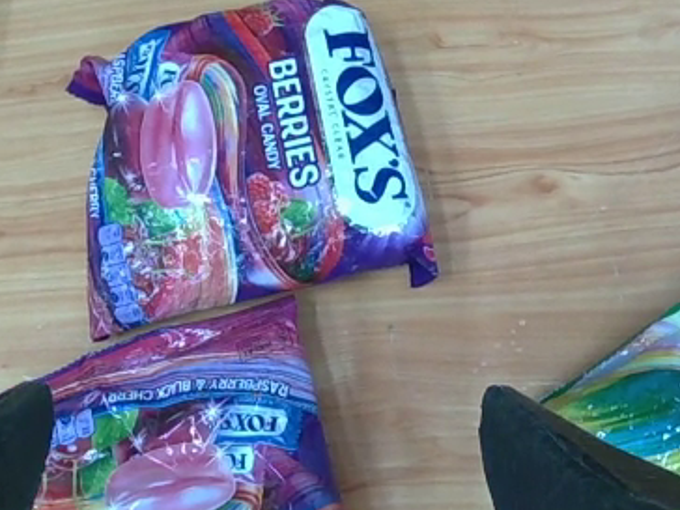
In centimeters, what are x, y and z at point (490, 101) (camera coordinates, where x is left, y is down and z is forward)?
(-6.4, -6.5, 32.3)

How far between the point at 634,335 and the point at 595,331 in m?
0.023

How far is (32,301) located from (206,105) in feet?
0.386

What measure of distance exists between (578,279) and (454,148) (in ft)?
0.246

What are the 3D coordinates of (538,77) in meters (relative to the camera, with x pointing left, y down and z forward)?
(-0.085, -0.076, 0.324)

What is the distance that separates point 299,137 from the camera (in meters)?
0.282

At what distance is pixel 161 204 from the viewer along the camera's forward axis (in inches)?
11.12

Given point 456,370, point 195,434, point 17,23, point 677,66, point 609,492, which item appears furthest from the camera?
point 17,23

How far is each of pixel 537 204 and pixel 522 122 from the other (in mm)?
38

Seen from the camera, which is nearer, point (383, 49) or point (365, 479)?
point (365, 479)

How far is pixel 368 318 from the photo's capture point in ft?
0.969

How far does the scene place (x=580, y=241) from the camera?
0.298m

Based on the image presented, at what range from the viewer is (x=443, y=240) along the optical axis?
0.996ft

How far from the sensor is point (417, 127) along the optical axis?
1.057 feet

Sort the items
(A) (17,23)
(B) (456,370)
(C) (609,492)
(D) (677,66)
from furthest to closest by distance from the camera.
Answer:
(A) (17,23) → (D) (677,66) → (B) (456,370) → (C) (609,492)

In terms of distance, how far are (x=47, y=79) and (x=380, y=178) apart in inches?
7.15

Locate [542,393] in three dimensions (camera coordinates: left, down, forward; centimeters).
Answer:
(-7.7, 5.3, 27.9)

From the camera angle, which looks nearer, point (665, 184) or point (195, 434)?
point (195, 434)

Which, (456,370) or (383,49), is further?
(383,49)

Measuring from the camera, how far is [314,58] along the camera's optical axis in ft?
0.954

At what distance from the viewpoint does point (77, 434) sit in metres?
0.273

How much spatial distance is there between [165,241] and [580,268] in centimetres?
16.4

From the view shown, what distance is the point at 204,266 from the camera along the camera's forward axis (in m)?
0.281
